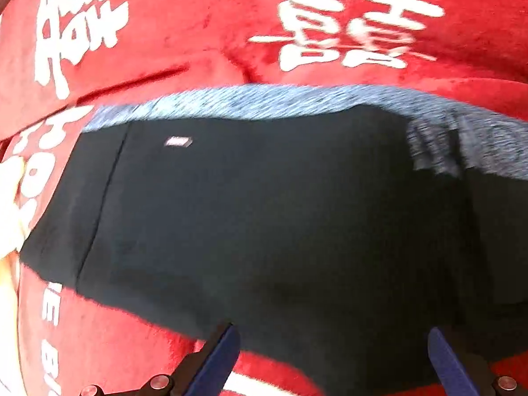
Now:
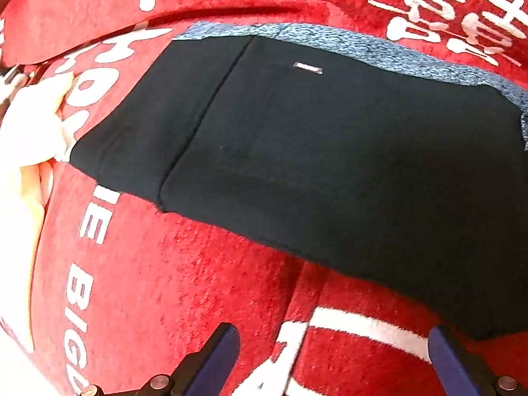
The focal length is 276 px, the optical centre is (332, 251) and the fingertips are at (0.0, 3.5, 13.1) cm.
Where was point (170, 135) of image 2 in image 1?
[80, 234]
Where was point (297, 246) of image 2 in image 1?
[178, 326]
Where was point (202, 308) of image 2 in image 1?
[128, 374]
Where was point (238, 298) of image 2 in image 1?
[151, 365]
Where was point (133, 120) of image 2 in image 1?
[56, 220]
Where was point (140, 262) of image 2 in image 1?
[83, 338]
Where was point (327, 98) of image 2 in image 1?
[198, 168]
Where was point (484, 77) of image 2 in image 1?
[361, 94]
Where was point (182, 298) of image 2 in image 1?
[113, 367]
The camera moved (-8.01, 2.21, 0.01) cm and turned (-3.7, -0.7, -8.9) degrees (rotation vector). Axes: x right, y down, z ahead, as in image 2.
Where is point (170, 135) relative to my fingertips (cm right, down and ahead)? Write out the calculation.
In image 1: (80, 234)
Lens distortion: too large to triangulate
Depth by eye ≈ 13.8 cm
Right of the camera ≈ -10.0 cm
Down from the camera ≈ -7.2 cm
Offset = (right, down, depth) - fingertips = (-10.0, -7.2, 13.8) - (0.0, 3.5, 13.1) = (-10.0, -10.7, 0.7) cm
If I closed now, would that point be between the fingertips? no
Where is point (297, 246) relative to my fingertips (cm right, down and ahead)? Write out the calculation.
In image 1: (178, 326)
Lens distortion: too large to triangulate
Depth by eye ≈ 14.2 cm
Right of the camera = (x - centre x) × depth / focal length = (297 - 332) × 14.2 / 276 = -1.8 cm
Down from the camera = (y - centre y) × depth / focal length = (246 - 251) × 14.2 / 276 = -0.3 cm
Offset = (right, down, depth) - fingertips = (-1.8, -0.3, 14.2) - (0.0, 3.5, 13.1) = (-1.8, -3.8, 1.1) cm
If I closed now, would that point be between the fingertips? no
